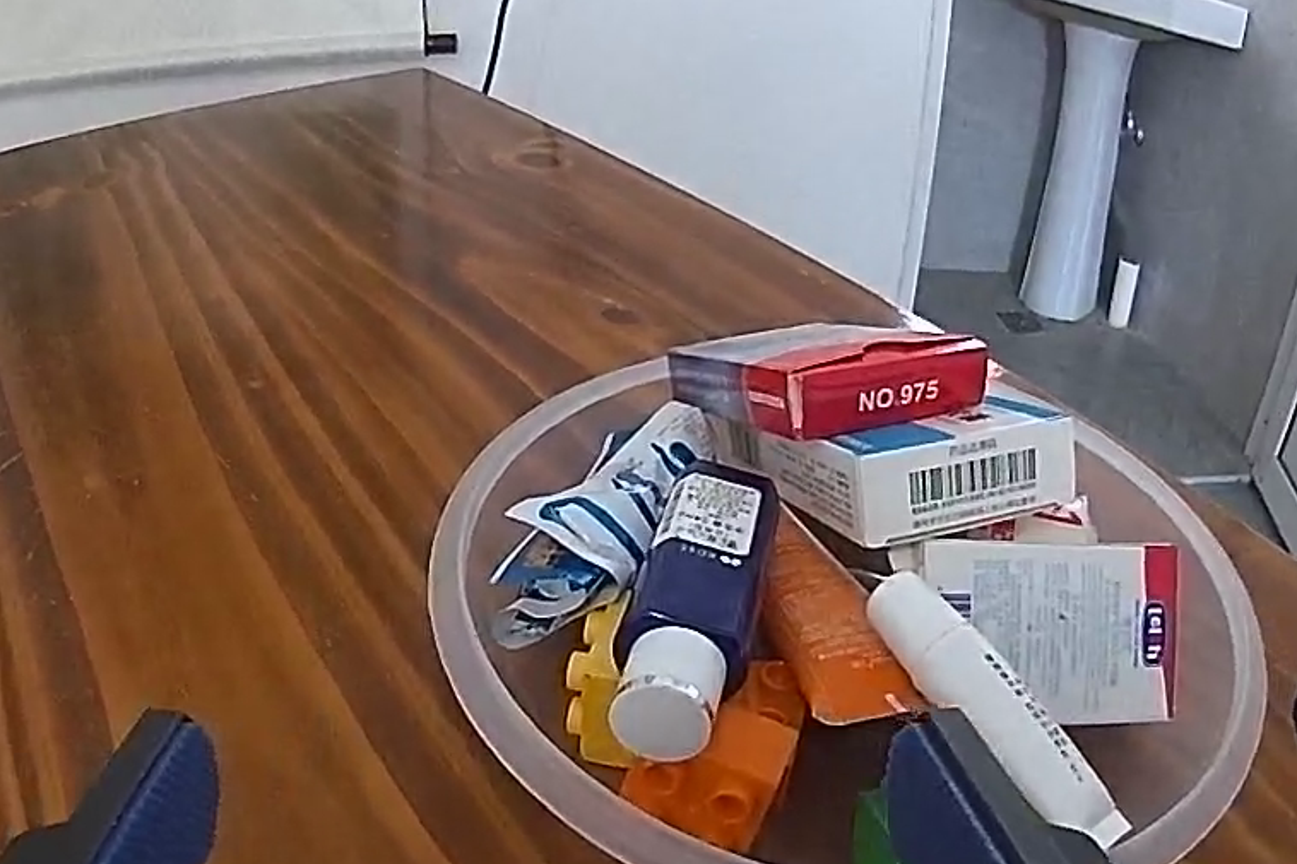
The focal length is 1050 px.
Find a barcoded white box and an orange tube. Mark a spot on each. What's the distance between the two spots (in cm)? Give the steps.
Barcoded white box: pixel (940, 476), depth ≈ 23.7 cm
Orange tube: pixel (829, 630), depth ≈ 23.4 cm
Offset across the image ≈ 4.5 cm
Depth offset = 23.7 - 23.4 = 0.3 cm
Total distance = √(offset across the image² + depth offset²) = √(4.5² + 0.3²) = 4.5 cm
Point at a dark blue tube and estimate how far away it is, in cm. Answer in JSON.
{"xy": [700, 587], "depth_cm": 22.0}
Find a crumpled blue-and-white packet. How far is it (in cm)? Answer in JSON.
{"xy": [580, 527], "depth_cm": 25.8}
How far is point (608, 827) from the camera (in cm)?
19.5
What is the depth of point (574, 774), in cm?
20.5
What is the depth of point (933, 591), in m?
0.221
